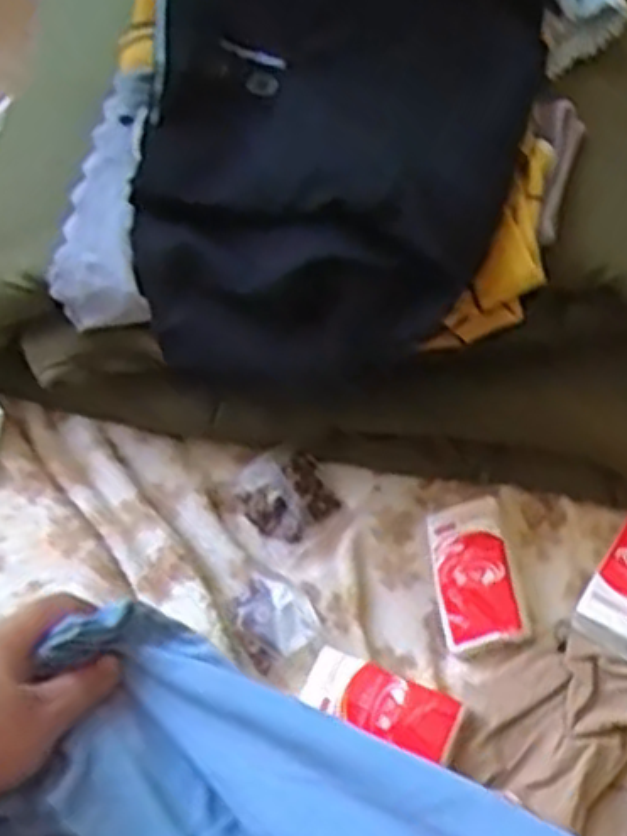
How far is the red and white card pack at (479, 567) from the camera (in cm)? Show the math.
Opposite edges: (454, 506), (490, 647)
Actual size: about 9.8 cm
Size in the image = sqrt((490 - 454)^2 + (647 - 506)^2) = 146 px
Focal length: about 1110 px
Distance from the camera = focal length * actual size / size in the image = 1110 * 9.8 / 146 = 74.5 cm
